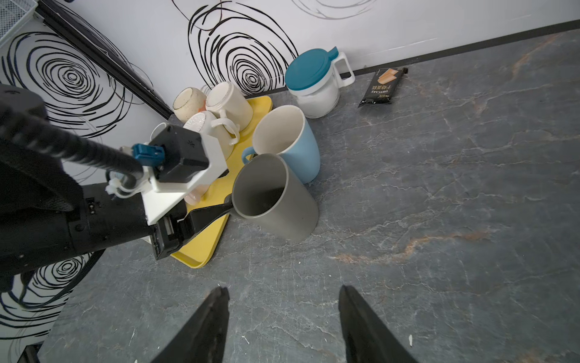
Q: What is the forward (approach-axis) distance from the jaw tips to the mug at (282, 136) in cm? Reply in plain English.
A: Approximately 24.7 cm.
Q: Looking at the image, is the black packet at (385, 80) situated on the gripper's left or right? Reply in plain English.
A: Easy: right.
Q: which direction should the robot hand go, and how much, to face the mug at (282, 136) straight on
Answer in cm. Reply in plain English.
A: Shift it 0.3 cm right and 0.2 cm up.
Q: The yellow tray at (196, 252), left or right of the fingertips, and how much in cm? Reply in plain English.
A: My estimate is 16.3 cm left.
Q: How far in front of the tool tip does the black packet at (385, 80) sit along the tool axis, ignoring sideways offset in cm? Reply in plain English.
A: Approximately 31.5 cm.
Q: For this image, determine the depth of the yellow tray at (196, 252). Answer in cm. Reply in plain English.
A: It's about 39.1 cm away.
